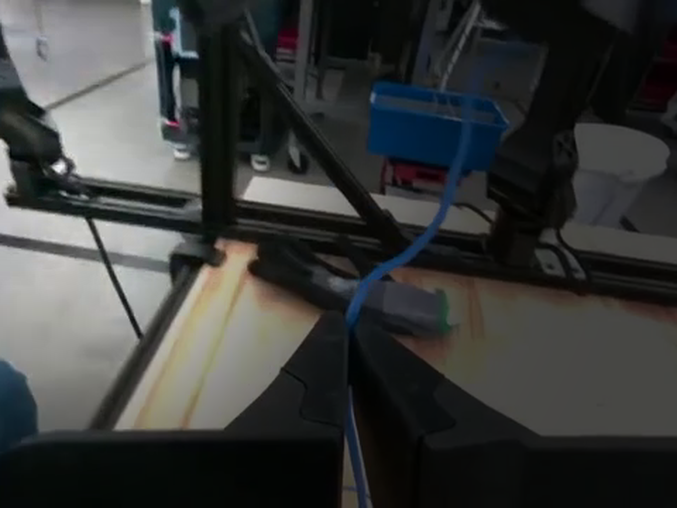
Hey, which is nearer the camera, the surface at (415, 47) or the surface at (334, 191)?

That's the surface at (334, 191).

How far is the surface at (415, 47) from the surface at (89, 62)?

I'd say 2.76 m.

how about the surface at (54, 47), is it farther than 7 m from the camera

nope

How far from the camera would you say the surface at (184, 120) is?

It's roughly 2.43 m from the lens.

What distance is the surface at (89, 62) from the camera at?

It's 3.68 m away.

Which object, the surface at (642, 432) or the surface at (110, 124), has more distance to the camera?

The surface at (110, 124) is the more distant one.

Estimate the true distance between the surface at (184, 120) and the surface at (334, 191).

2.02 m or so.

